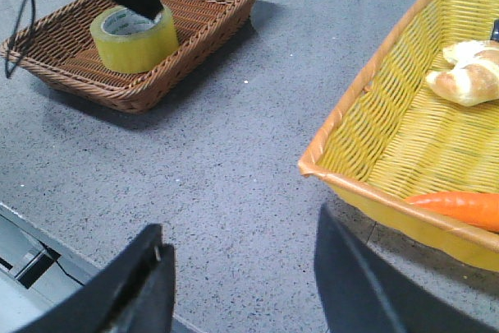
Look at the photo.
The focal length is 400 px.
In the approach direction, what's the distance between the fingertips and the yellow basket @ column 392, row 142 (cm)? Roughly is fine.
29
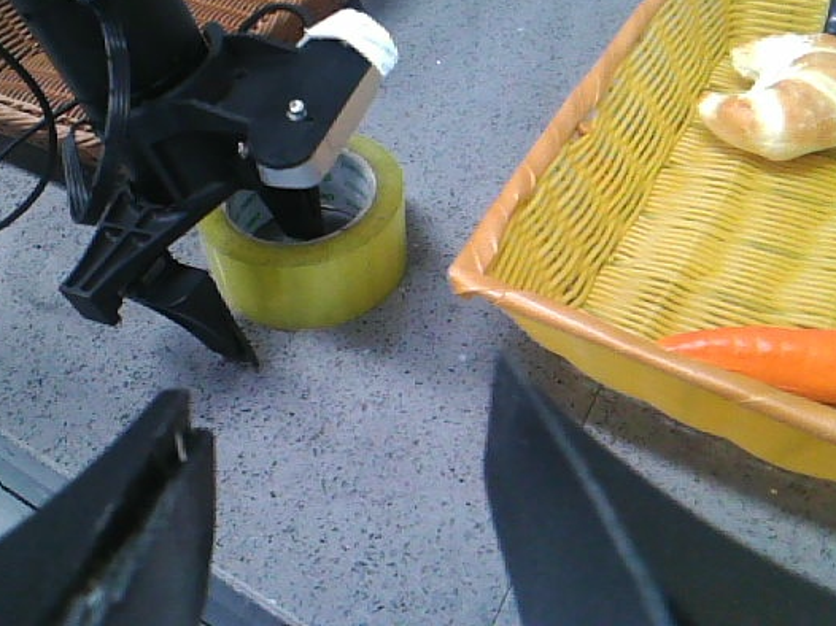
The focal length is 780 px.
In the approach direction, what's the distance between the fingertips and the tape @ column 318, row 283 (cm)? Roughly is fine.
25
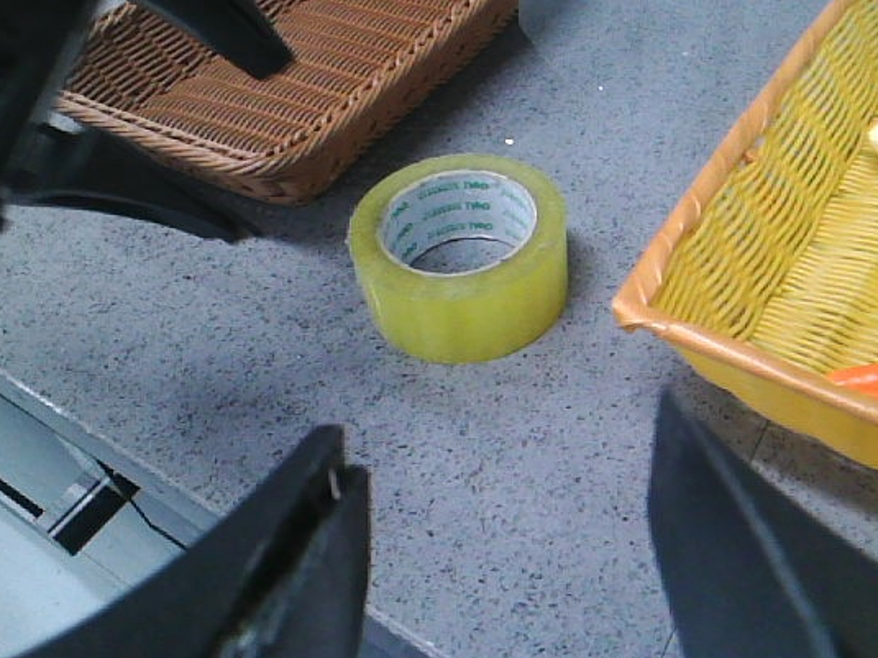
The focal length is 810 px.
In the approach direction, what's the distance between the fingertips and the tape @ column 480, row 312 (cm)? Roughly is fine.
25
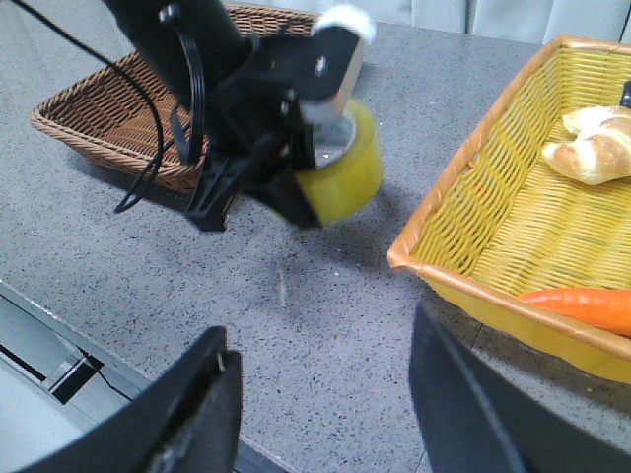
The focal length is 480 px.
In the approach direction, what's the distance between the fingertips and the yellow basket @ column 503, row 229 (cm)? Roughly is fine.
29
